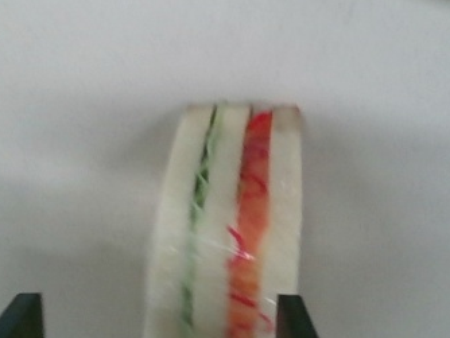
[request] What is the distance between the camera and the sandwich at pixel <225, 271>? Answer in a sentence.
[reply] The sandwich at pixel <225, 271> lies at roughly 169 millimeters from the camera.
[request] How far does the sandwich at pixel <225, 271> sit to either side of the jaws? Answer in a sentence.
[reply] The left-right offset of the sandwich at pixel <225, 271> with respect to the end effector is 20 millimeters to the right.
[request] I'm the arm. In my wrist camera, how far is the sandwich at pixel <225, 271> above or below where I'm pointing? Answer in a sentence.
[reply] In the wrist view, the vertical jog that puts the tool tip in line with the sandwich at pixel <225, 271> is 10 millimeters up.
